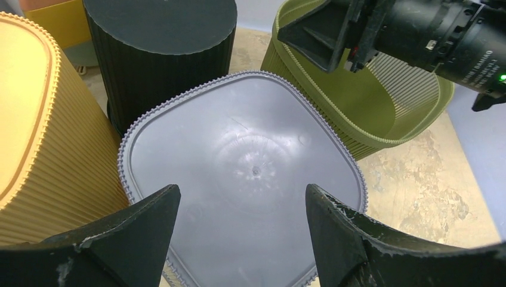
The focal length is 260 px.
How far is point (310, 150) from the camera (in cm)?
26.0
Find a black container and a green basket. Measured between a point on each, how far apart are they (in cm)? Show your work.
Black container: pixel (164, 39), depth ≈ 29.4 cm
Green basket: pixel (380, 104), depth ≈ 46.2 cm
Difference across the image ≈ 33.3 cm
Depth difference = 46.2 - 29.4 = 16.8 cm
Straight-line distance = sqrt(difference across the image^2 + depth difference^2) = sqrt(33.3^2 + 16.8^2) = 37.3 cm
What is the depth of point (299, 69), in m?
0.298
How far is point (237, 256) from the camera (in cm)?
20.2
